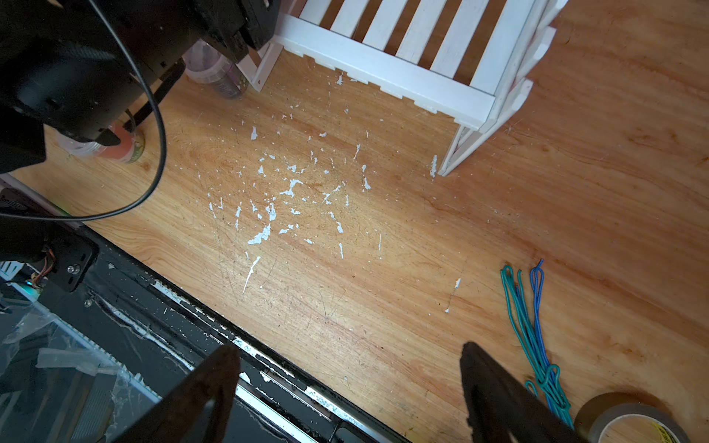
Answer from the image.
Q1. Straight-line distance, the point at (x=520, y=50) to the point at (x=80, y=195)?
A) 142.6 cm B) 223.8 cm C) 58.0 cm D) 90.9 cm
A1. C

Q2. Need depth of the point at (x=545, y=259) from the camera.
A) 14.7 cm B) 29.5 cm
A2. B

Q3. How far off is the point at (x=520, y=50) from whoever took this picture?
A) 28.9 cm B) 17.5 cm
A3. B

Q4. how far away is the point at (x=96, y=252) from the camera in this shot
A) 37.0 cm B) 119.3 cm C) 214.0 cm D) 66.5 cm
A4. A

